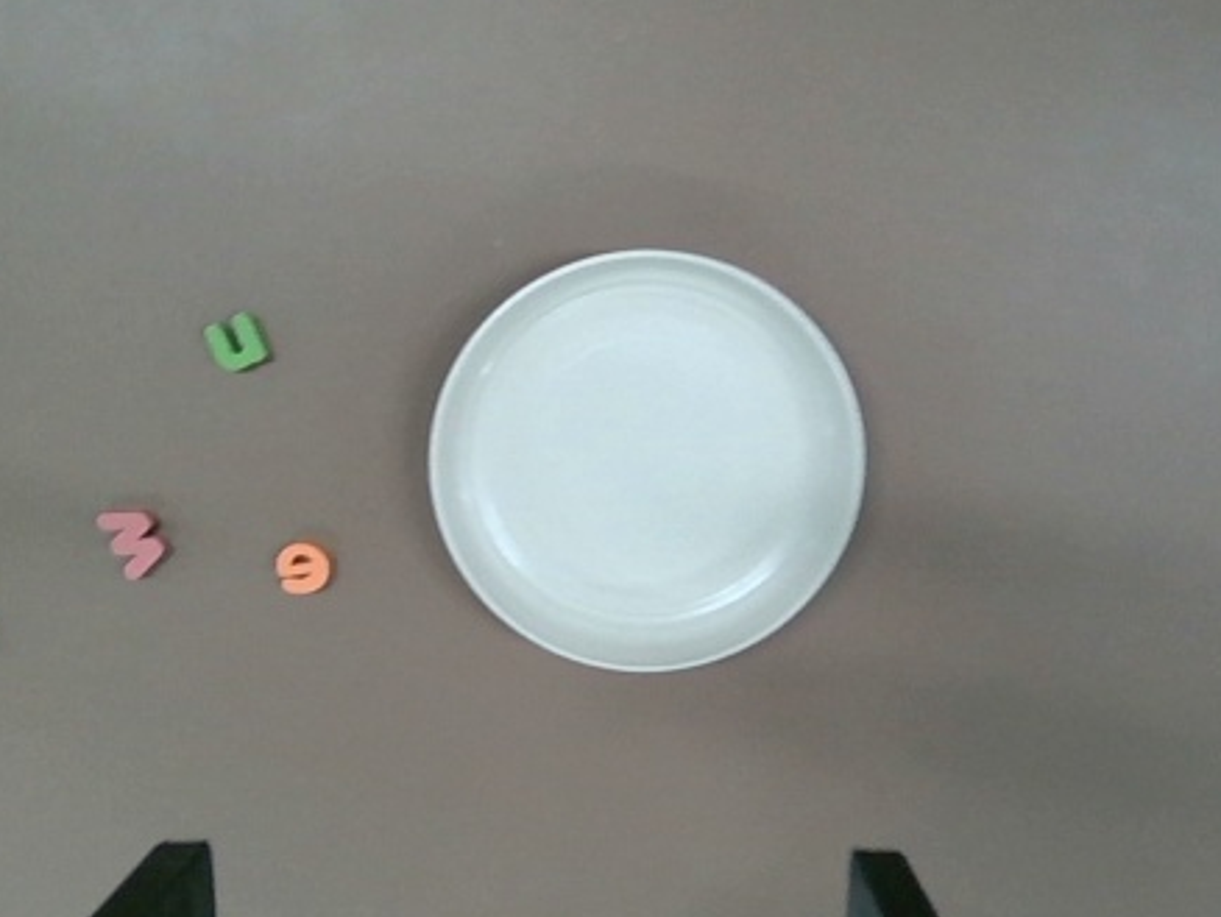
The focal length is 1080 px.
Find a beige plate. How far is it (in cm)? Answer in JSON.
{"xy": [648, 458], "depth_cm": 51.5}
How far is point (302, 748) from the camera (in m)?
0.560
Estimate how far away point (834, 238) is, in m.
0.496
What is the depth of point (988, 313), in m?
0.503
